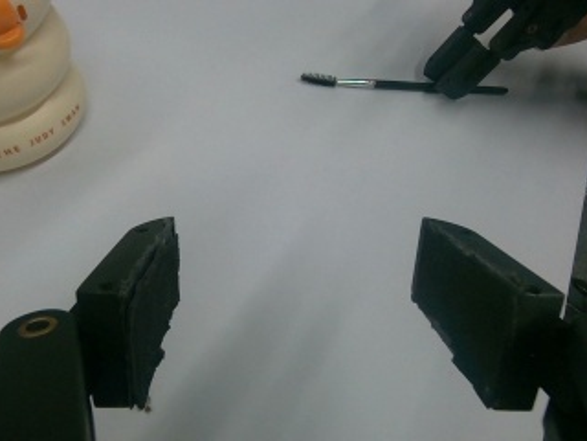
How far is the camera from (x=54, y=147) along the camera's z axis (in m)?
0.213

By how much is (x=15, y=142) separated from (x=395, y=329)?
21.4cm

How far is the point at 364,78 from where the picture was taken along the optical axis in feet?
1.034

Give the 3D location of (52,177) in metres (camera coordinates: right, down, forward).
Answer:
(-0.136, -0.024, 0.213)

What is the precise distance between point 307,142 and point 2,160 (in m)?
0.176

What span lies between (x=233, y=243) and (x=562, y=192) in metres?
0.226

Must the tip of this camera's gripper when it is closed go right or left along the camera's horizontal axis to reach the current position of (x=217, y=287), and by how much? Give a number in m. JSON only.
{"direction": "left", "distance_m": 0.039}

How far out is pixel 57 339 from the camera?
0.196ft

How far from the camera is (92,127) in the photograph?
0.238 meters

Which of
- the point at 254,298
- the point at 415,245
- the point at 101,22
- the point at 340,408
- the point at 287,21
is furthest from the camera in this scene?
the point at 287,21

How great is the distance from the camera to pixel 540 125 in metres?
0.319

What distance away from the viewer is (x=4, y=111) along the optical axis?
177 millimetres

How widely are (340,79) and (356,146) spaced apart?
0.214ft

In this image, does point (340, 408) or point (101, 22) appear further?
point (101, 22)

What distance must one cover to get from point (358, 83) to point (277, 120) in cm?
7.7

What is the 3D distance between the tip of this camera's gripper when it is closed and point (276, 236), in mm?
107

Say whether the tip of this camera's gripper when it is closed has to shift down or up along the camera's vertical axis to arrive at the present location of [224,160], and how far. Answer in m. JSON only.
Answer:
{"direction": "up", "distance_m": 0.043}

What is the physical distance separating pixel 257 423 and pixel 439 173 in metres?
0.191

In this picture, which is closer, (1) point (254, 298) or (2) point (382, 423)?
(2) point (382, 423)

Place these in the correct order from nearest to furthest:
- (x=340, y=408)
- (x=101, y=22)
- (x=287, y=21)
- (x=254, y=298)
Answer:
(x=340, y=408) < (x=254, y=298) < (x=101, y=22) < (x=287, y=21)

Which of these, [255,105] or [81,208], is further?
[255,105]

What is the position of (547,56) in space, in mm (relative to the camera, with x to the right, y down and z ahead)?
(232, -151, 382)

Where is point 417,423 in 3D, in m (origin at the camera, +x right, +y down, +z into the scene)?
(0.054, 0.089, 0.179)

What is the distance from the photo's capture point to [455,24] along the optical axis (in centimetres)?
38.7

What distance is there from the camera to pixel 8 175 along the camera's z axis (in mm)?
208

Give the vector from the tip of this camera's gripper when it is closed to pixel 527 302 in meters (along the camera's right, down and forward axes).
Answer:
(0.038, 0.007, -0.043)

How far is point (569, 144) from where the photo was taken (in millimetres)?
313
